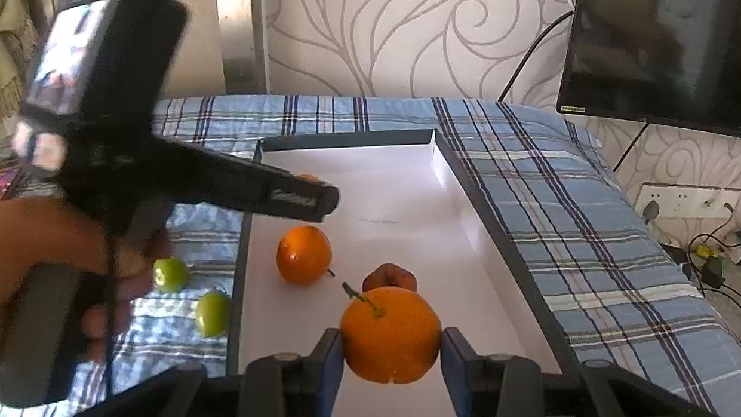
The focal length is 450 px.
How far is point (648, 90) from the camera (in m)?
0.614
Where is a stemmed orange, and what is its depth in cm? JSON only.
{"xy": [390, 336], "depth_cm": 13.6}
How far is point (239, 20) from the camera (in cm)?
54.2
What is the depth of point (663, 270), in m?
0.332
